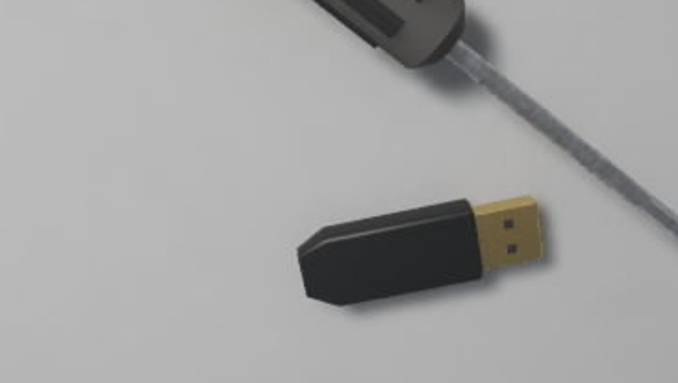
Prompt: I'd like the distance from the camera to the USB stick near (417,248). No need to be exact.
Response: I'd estimate 209 mm.

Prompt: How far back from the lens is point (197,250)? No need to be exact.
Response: Point (197,250) sits about 214 mm away.

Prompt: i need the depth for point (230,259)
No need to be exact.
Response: Looks like 216 mm.

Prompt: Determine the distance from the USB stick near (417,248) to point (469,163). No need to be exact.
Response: Best guess: 19 mm.

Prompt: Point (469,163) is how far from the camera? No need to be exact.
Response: Looks like 211 mm.

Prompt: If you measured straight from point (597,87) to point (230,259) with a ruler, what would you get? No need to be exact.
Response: Around 77 mm.

